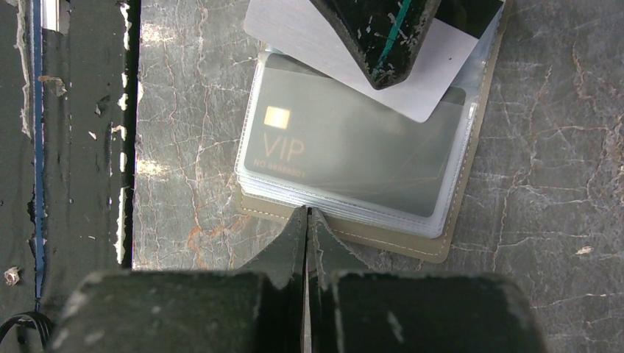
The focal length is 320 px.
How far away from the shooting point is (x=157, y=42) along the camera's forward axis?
169mm

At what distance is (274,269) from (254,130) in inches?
3.30

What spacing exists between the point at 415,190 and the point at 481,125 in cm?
4.2

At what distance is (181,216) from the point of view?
177 mm

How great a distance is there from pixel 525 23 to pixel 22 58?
262 mm

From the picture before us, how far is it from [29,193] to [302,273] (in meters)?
0.210

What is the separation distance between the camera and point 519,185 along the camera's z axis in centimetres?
13.6

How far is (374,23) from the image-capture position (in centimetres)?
9.2

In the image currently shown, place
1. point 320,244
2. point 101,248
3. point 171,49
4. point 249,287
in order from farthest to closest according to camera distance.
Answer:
point 101,248
point 171,49
point 320,244
point 249,287

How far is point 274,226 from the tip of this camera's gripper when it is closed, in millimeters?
24

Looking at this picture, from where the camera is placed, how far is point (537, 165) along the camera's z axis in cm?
13.3

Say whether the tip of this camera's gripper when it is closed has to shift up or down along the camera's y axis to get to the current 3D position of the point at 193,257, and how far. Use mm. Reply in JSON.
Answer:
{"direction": "down", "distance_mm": 28}

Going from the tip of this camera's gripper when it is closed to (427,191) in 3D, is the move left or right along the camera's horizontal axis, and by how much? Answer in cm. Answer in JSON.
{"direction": "right", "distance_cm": 5.0}

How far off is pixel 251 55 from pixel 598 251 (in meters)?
0.177

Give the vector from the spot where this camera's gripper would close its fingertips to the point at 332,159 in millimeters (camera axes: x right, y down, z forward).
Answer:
(11, -24, -11)

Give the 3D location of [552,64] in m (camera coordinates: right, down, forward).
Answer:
(0.099, -0.046, 0.128)

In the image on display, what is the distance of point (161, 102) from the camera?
172 millimetres

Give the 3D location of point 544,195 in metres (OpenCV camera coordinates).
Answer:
(0.099, 0.008, 0.134)

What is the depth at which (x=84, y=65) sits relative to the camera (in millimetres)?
181

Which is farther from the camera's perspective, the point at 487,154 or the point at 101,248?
the point at 101,248

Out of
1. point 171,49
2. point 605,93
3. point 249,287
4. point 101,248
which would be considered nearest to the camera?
point 249,287

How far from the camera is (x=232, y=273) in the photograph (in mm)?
33

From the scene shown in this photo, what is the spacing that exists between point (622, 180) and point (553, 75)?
50 millimetres

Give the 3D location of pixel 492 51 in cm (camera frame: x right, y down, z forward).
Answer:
(7.6, -5.3, 13.2)

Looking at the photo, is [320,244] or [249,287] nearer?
[249,287]

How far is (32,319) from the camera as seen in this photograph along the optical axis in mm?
205
